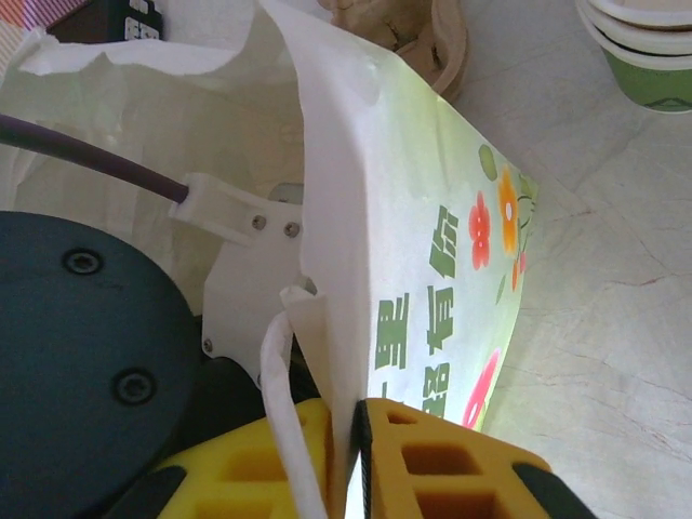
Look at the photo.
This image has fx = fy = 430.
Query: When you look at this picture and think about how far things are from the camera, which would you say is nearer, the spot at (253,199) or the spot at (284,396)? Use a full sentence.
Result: Between the spot at (253,199) and the spot at (284,396), the one more in the foreground is the spot at (284,396).
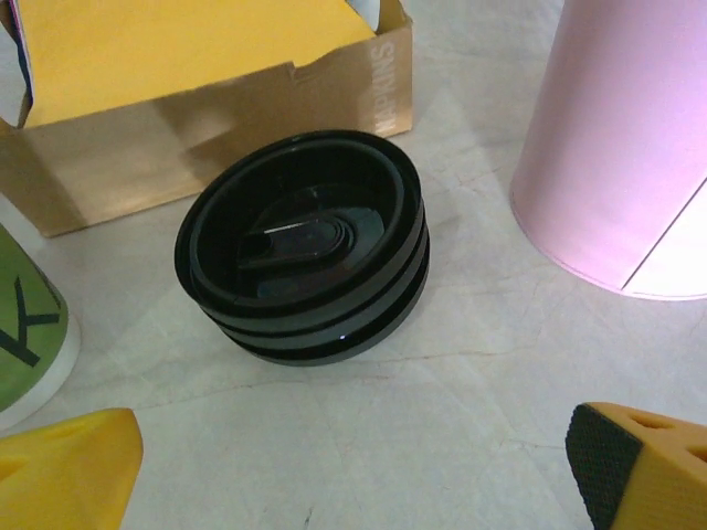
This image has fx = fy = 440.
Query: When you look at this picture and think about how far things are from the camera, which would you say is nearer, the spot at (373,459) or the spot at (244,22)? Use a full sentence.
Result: Between the spot at (373,459) and the spot at (244,22), the one more in the foreground is the spot at (373,459).
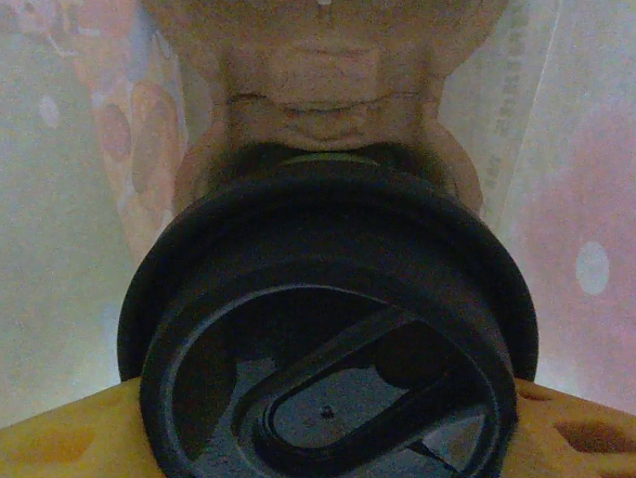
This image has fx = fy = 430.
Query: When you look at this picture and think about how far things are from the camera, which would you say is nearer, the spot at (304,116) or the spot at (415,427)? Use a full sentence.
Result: Between the spot at (304,116) and the spot at (415,427), the one more in the foreground is the spot at (415,427).
